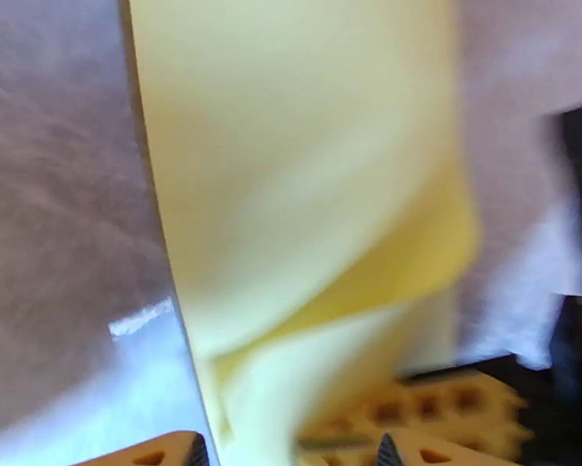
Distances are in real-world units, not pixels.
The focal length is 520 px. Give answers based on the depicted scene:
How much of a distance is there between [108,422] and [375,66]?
10.7 centimetres

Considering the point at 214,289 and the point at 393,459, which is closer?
the point at 393,459

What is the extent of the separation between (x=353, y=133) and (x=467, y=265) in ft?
0.256

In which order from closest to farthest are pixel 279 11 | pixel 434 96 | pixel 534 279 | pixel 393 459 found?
pixel 393 459 < pixel 279 11 < pixel 434 96 < pixel 534 279

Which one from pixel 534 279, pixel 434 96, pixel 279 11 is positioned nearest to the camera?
pixel 279 11

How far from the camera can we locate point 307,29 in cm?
11.0

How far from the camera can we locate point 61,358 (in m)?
0.096

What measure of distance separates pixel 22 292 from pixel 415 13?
0.117 metres

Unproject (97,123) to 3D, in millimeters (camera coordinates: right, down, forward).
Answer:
(-35, -19, 88)

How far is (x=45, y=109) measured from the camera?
0.082 metres

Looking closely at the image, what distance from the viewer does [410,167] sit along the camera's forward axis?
0.144m

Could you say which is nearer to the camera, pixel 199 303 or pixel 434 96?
pixel 199 303

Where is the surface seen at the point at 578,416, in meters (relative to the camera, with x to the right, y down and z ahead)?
(0.075, 0.050, 0.114)

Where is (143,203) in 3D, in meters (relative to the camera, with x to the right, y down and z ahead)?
(-0.029, -0.005, 0.099)

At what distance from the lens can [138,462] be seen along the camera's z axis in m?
0.078

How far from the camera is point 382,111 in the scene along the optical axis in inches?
5.16

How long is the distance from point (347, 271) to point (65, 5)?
0.096 meters

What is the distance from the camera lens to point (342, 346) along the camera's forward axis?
5.80 inches

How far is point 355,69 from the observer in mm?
122

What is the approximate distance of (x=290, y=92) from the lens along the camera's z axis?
0.112 meters

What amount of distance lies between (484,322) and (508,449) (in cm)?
9.1

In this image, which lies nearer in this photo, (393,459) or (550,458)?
(393,459)
